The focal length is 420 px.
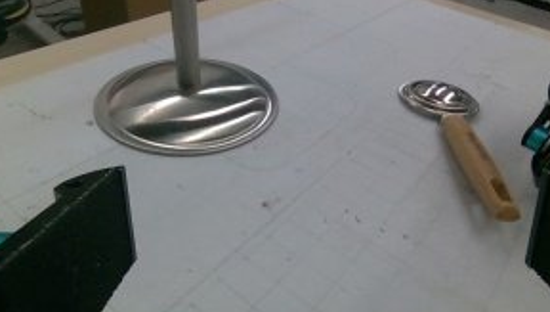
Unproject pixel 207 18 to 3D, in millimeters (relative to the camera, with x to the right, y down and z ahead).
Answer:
(-81, -165, 502)

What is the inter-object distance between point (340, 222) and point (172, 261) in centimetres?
10.4

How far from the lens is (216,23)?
0.487 meters

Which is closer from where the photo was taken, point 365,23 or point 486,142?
point 486,142

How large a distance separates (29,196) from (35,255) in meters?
0.229

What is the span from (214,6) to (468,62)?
1.038ft

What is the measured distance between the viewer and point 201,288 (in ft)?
0.718

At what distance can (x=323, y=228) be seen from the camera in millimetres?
256

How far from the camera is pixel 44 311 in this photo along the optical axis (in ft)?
0.209

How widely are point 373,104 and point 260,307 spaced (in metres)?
0.226

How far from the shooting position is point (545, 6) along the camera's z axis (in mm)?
2630

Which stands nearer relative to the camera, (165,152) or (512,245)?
(512,245)

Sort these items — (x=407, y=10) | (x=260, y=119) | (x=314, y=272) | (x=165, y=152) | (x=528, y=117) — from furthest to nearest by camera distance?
(x=407, y=10) → (x=528, y=117) → (x=260, y=119) → (x=165, y=152) → (x=314, y=272)

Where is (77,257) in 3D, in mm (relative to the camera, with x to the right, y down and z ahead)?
(-34, 18, 73)

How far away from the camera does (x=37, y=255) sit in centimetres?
6.3

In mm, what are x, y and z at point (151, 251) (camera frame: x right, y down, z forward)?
(-69, 54, 234)

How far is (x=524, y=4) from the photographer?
268.9cm

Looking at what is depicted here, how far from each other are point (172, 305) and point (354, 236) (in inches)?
4.43

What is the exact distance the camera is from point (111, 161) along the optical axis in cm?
29.0

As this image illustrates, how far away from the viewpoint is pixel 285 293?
8.64 inches

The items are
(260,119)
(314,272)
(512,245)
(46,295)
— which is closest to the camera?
(46,295)

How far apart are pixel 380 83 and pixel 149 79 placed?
0.714 feet

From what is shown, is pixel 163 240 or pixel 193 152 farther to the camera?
pixel 193 152
